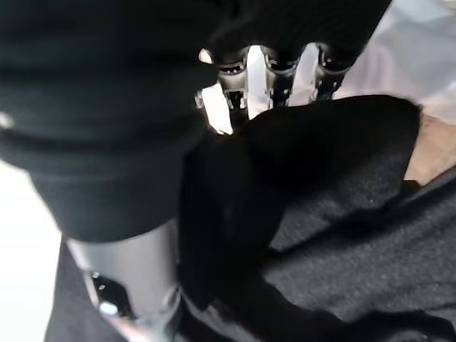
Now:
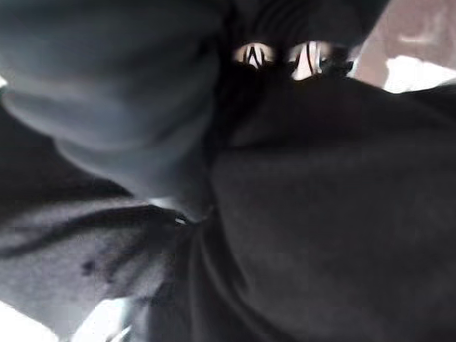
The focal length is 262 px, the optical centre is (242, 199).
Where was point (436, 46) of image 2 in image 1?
out of view
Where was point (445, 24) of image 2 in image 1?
out of view
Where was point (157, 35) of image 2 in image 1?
on the gripper
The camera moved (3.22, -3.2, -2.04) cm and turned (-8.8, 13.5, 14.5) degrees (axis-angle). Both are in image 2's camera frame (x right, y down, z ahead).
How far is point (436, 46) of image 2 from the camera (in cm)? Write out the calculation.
Match in image 1: out of view, so can't triangulate
Depth by eye ≈ 47.3 cm
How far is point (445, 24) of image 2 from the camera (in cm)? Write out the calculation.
Match in image 1: out of view, so can't triangulate
Depth by eye ≈ 44.7 cm
